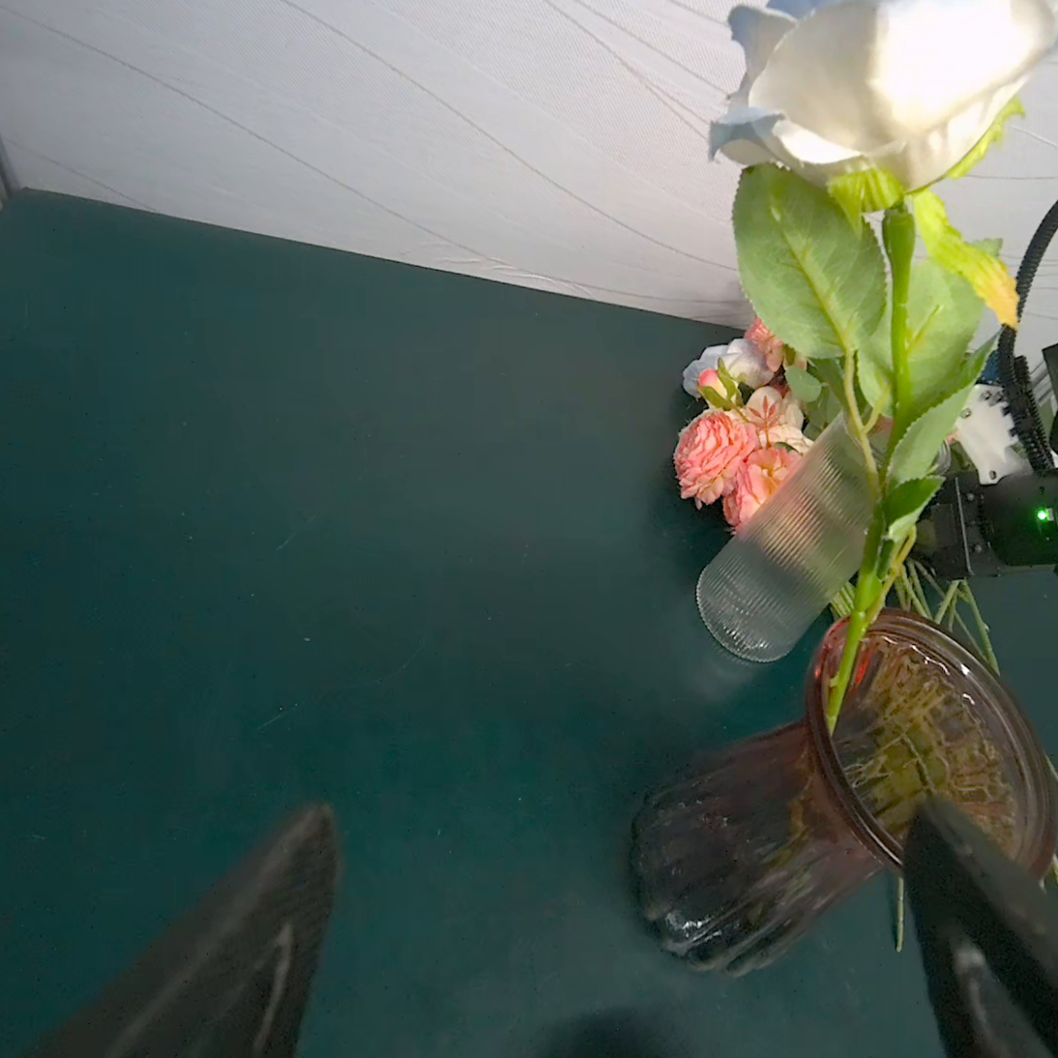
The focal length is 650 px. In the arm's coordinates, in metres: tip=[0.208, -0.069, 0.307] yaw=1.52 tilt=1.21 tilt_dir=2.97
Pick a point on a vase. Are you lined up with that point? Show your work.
Vase: at (779, 820)
Where the gripper would land, going straight down: (427, 1018)
Offset right in the image ≈ 0.118 m
Offset up in the image ≈ 0.053 m
Image right, in the arm's axes = (cos(yaw), sin(yaw)) = (cos(1.52), sin(1.52)) = (0.051, 0.999)
Image up, in the arm's axes = (-sin(yaw), cos(yaw)) = (-0.999, 0.051)
Move = offset right × image right + offset up × image up = 0.118 × (0.051, 0.999) + 0.053 × (-0.999, 0.051) = (-0.047, 0.121) m
Goal = tip + move = (0.208, -0.069) + (-0.047, 0.121) = (0.161, 0.052) m
Distance to move = √((-0.047)² + 0.121²) = 0.130 m
Lined up (within 0.02 m)? 0.130 ≥ 0.02, so no
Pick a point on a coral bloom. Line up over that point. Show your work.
Coral bloom: at (716, 441)
Where the gripper would land, going straight down: (427, 1018)
Offset right in the image ≈ 0.153 m
Offset up in the image ≈ 0.336 m
Image right, in the arm's axes = (cos(yaw), sin(yaw)) = (cos(1.52), sin(1.52)) = (0.051, 0.999)
Image up, in the arm's axes = (-sin(yaw), cos(yaw)) = (-0.999, 0.051)
Move = offset right × image right + offset up × image up = 0.153 × (0.051, 0.999) + 0.336 × (-0.999, 0.051) = (-0.328, 0.170) m
Goal = tip + move = (0.208, -0.069) + (-0.328, 0.170) = (-0.120, 0.101) m
Distance to move = √((-0.328)² + 0.170²) = 0.369 m
Lined up already (within 0.02 m)? 0.369 ≥ 0.02, so no
